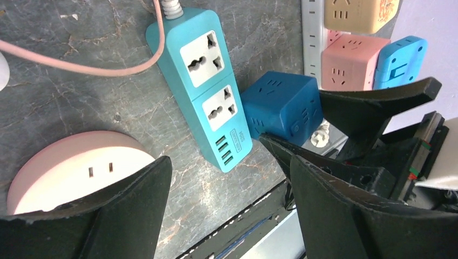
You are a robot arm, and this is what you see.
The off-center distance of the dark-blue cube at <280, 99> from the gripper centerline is 4.6cm to the right.
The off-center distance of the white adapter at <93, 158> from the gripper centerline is 9.0cm to the left.
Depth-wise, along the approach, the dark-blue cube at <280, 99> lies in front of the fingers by 7.8cm.
